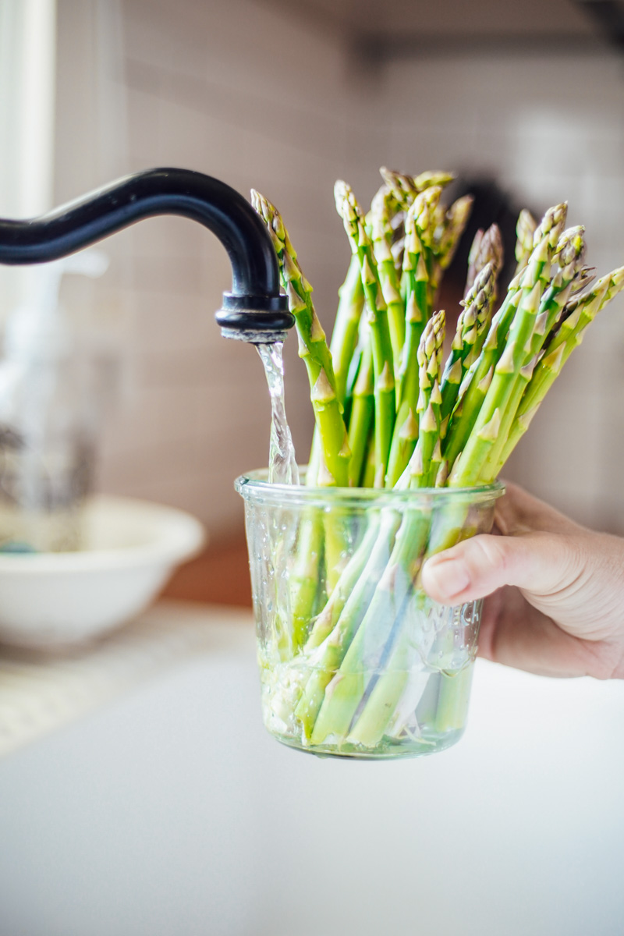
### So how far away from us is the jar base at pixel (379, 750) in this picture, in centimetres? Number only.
51.3

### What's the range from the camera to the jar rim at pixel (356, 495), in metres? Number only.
0.483

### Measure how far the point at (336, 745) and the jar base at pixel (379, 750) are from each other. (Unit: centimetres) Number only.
1.8

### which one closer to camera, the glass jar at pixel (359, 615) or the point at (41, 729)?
glass jar at pixel (359, 615)

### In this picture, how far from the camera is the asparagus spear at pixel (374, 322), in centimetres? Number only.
53.3

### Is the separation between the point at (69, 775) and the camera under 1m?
yes

